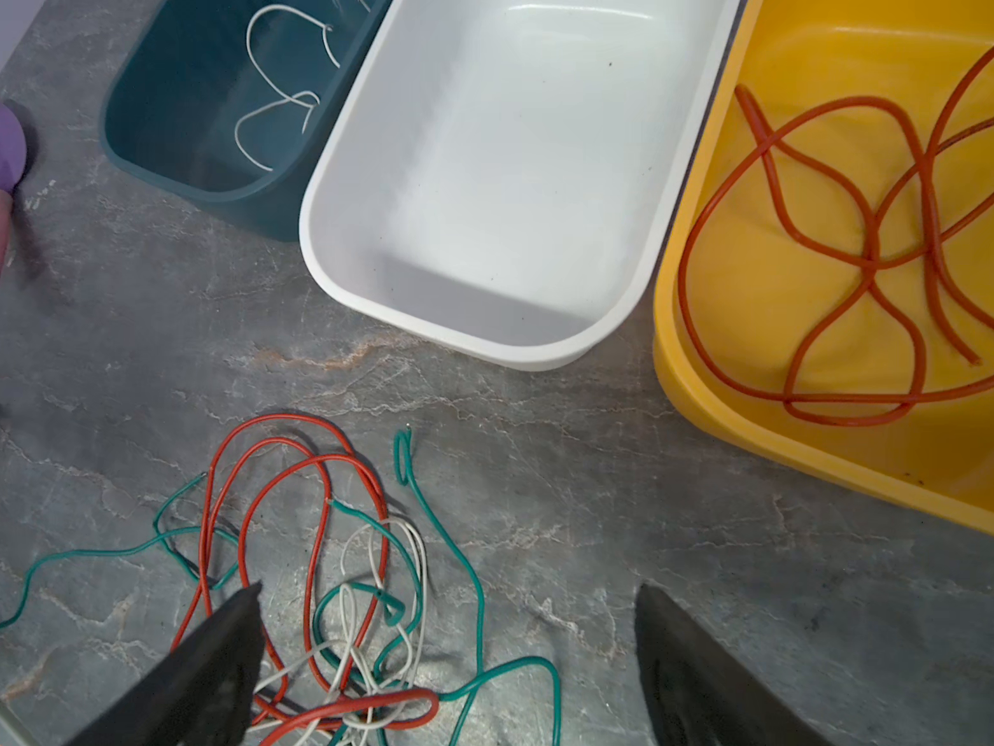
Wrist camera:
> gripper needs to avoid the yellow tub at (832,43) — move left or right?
left
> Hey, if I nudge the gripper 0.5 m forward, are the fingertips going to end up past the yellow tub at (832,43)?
yes
